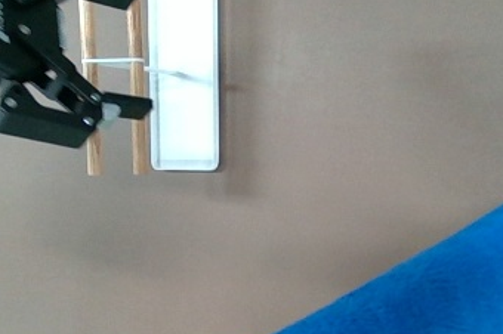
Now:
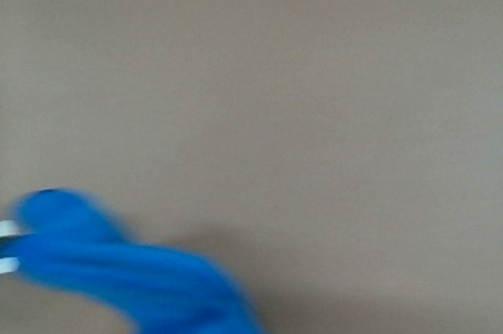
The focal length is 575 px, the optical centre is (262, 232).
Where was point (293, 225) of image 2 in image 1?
out of view
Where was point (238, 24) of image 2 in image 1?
out of view
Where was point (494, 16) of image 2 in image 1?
out of view
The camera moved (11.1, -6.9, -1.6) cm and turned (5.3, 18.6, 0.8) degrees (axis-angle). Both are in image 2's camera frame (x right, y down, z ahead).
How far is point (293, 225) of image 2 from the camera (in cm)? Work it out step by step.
Match in image 1: out of view, so can't triangulate
Depth: about 52.2 cm
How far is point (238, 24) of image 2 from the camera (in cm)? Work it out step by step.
Match in image 1: out of view, so can't triangulate
Depth: about 53.1 cm
